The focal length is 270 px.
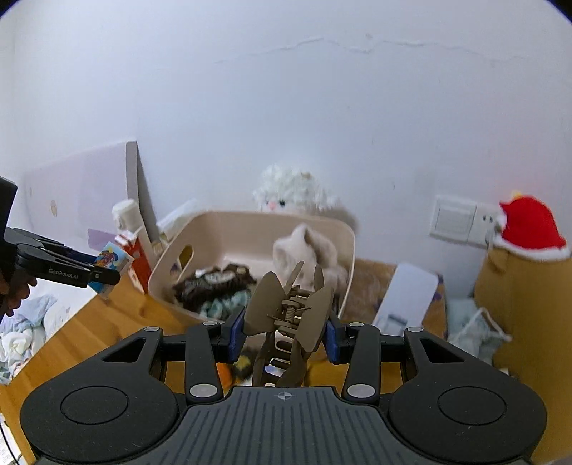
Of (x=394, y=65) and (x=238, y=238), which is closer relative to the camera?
(x=394, y=65)

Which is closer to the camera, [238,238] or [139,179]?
[238,238]

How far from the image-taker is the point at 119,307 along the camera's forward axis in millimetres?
476

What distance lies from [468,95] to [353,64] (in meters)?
0.211

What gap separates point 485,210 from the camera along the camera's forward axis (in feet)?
1.316

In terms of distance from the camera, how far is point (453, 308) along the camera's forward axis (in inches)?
17.12

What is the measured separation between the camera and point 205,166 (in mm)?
605

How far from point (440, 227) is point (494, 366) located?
11.24 inches

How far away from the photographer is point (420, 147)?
406 millimetres

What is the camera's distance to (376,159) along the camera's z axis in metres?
0.453

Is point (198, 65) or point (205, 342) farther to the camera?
point (198, 65)

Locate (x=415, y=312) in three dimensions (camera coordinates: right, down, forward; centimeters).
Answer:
(17.4, 8.3, 32.8)

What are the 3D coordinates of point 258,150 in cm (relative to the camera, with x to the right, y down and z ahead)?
(-6.5, -21.4, 53.2)

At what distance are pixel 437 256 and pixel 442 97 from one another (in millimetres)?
321

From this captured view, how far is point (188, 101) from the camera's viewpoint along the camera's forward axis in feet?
1.708

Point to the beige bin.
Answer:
(250,233)

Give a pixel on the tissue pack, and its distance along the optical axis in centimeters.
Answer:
[109,259], 27.2 centimeters

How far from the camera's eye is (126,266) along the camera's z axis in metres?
0.288

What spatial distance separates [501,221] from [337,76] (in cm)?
38.6
